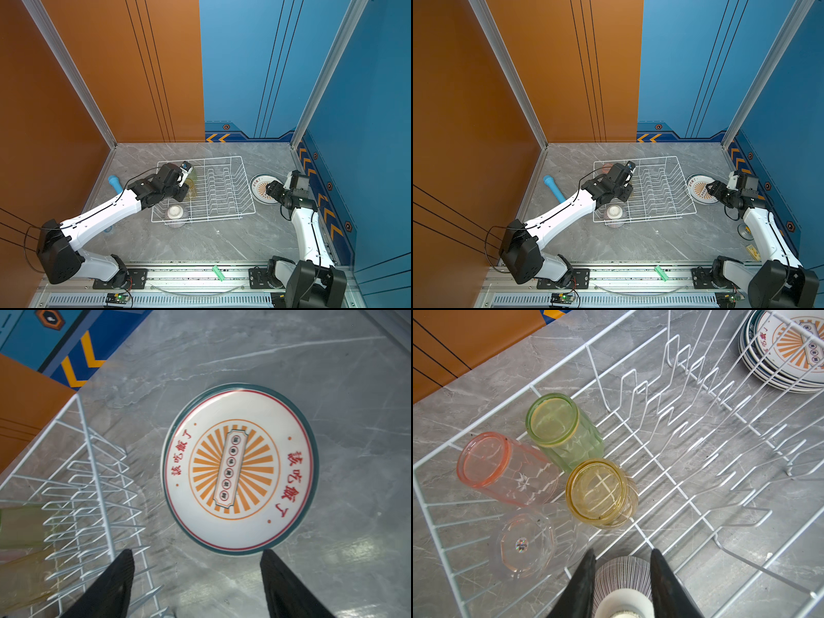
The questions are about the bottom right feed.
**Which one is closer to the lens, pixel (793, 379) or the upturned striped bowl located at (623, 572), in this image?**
That would be the upturned striped bowl located at (623, 572).

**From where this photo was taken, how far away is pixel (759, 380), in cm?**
Roughly 30.4 centimetres from the viewpoint.

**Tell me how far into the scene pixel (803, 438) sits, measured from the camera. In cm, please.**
About 27.1 centimetres.

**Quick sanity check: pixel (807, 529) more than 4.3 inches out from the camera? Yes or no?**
Yes

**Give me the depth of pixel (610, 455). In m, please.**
The depth is 0.300 metres.

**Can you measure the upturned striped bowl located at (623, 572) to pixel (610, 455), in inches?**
Looks like 6.5 inches.

